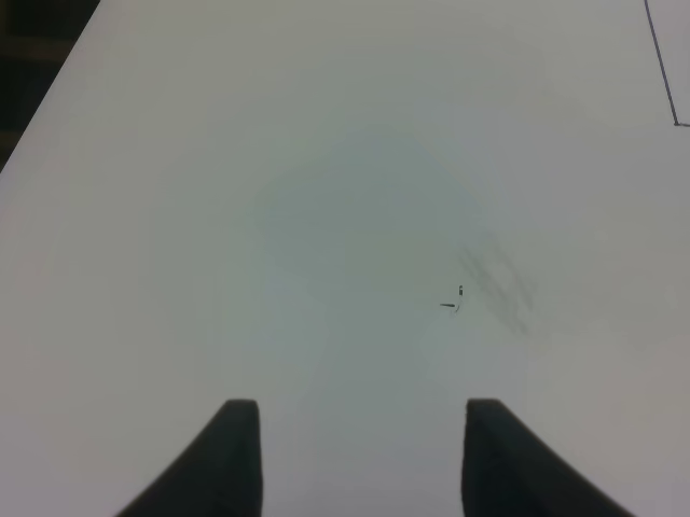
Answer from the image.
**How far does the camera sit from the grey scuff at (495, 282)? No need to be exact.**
41cm.

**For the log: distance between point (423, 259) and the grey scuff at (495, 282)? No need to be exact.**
5cm.

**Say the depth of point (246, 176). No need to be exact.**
45cm.

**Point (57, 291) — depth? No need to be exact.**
40cm.

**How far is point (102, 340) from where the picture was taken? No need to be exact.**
39cm.

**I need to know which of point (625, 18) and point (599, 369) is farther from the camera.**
Point (625, 18).

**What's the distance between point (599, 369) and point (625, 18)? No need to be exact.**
33cm.

